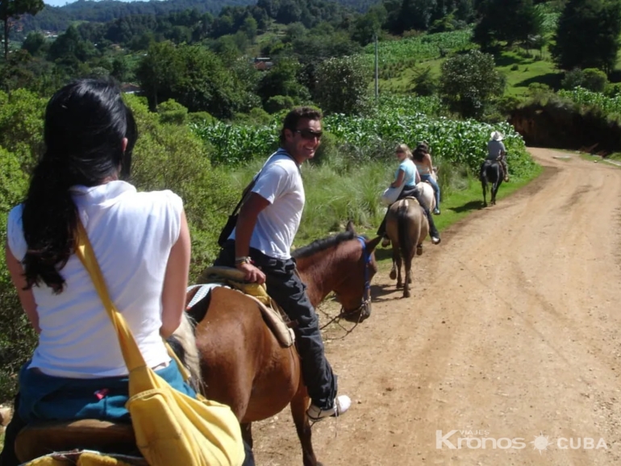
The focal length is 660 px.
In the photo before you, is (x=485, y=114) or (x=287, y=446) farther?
(x=485, y=114)

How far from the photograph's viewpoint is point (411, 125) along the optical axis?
23672mm

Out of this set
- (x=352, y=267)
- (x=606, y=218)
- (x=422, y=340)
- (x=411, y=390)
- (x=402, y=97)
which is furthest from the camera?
(x=402, y=97)

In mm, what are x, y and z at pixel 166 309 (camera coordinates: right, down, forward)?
(-488, 261, 2234)

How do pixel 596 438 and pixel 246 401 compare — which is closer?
pixel 246 401

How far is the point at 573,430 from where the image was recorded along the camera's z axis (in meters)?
5.25

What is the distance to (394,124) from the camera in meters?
23.6

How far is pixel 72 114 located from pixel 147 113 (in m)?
6.40

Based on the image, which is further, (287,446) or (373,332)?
(373,332)

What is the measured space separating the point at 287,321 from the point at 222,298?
65 cm

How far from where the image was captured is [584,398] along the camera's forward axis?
585cm

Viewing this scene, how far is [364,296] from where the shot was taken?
5090 millimetres

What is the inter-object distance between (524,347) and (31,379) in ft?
19.8

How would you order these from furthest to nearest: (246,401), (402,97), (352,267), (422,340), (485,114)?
(402,97) > (485,114) > (422,340) > (352,267) > (246,401)

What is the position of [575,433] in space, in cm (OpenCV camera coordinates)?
(210, 159, 521)

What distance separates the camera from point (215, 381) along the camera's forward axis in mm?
3000

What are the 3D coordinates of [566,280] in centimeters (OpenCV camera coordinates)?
(381, 71, 981)

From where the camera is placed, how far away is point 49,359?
2086 millimetres

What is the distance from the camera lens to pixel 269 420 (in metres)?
5.52

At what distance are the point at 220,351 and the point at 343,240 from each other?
6.60 ft

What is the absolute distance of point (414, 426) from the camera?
213 inches

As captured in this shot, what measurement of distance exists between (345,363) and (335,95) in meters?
29.5

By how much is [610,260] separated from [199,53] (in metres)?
55.9
